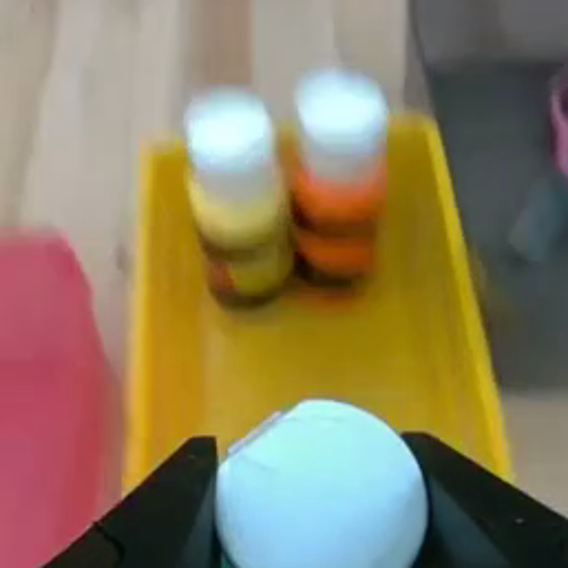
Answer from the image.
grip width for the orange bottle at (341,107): 3.1 cm
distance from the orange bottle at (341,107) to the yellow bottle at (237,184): 3.9 cm
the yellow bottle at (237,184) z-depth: 22.2 cm
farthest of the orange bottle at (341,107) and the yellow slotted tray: the yellow slotted tray
